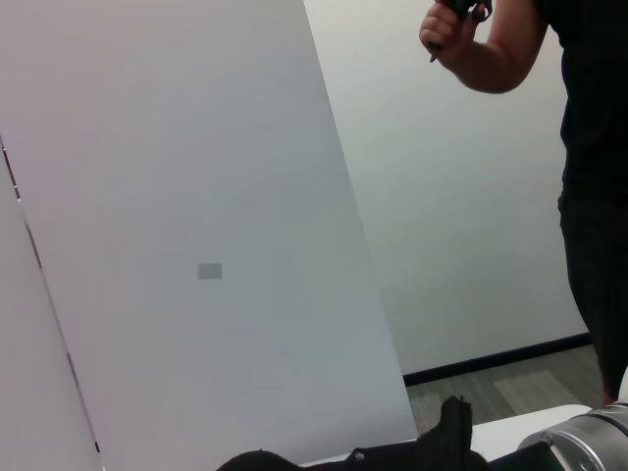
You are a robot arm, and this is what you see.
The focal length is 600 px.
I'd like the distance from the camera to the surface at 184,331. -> Roughly 0.77 metres.
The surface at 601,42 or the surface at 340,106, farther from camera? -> Farther: the surface at 340,106
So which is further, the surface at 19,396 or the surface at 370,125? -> The surface at 370,125, by depth.
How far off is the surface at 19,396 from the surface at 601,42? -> Around 0.93 metres, point to point.
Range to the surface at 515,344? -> 1.99 metres from the camera.
